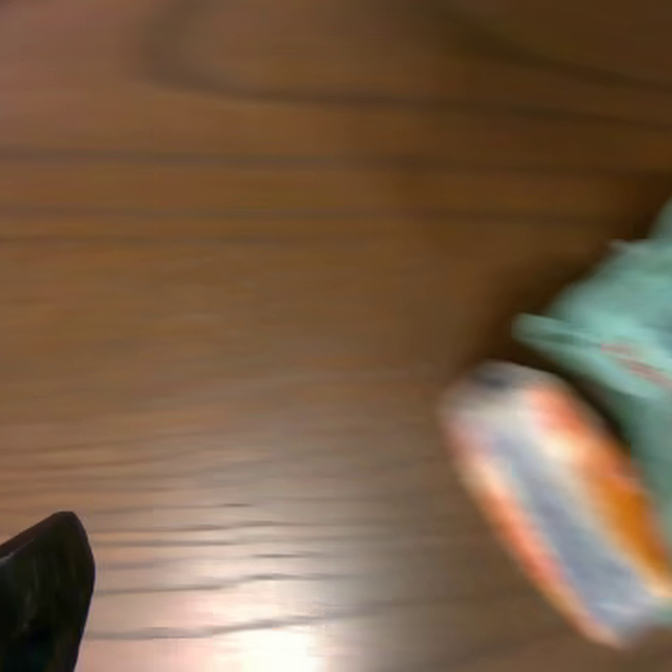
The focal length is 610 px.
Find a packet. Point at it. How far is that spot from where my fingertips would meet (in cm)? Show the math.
Where the fingertips would meet: pixel (385, 555), depth ≈ 9.5 cm
Packet: pixel (538, 456), depth ≈ 16.6 cm
Forward = object depth − fingertip depth = 16.6 − 9.5 = 7.1 cm
Right of the fingertips ≈ 4.2 cm
Down from the fingertips ≈ -0.1 cm
Straight-line distance = √(forward² + right² + down²) = √(7.1² + 4.2² + (-0.1)²) = 8.2 cm
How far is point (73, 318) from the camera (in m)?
0.22
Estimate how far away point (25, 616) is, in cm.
7.3
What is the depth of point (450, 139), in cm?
20.9
